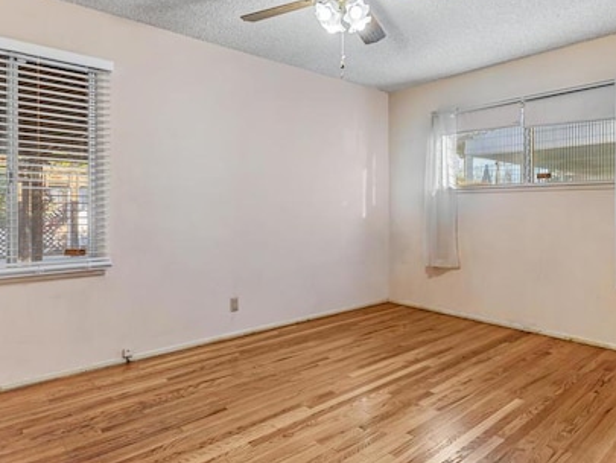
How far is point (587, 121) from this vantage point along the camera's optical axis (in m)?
3.30

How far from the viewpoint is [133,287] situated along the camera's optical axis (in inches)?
130

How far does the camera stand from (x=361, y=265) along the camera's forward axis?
15.7ft

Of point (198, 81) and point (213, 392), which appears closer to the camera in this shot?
point (213, 392)

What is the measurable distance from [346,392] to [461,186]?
8.31ft

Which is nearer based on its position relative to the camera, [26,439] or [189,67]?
[26,439]

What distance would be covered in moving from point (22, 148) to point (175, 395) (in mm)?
1819

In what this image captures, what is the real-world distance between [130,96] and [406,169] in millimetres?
2938

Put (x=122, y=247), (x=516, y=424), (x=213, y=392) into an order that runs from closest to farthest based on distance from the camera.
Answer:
(x=516, y=424)
(x=213, y=392)
(x=122, y=247)

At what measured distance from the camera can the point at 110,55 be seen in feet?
10.2

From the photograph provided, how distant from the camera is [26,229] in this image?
9.46ft

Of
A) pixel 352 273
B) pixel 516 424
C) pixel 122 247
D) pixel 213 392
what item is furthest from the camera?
pixel 352 273

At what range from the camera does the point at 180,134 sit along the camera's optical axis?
3.43 m

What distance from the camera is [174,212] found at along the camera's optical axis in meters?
3.45

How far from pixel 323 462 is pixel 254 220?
2316 mm

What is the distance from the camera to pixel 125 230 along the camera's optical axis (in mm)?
3234

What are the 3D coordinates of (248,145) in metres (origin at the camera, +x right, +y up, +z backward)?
(-0.51, 0.77, -3.81)

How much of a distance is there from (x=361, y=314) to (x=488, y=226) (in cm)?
158

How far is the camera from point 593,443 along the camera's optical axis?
6.46 ft

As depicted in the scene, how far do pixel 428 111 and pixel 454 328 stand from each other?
229cm

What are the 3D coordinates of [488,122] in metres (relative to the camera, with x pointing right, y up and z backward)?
(1.76, 1.06, -3.97)

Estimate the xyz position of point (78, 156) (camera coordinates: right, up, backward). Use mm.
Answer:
(-1558, 523, -3036)

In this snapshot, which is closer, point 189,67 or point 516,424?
point 516,424
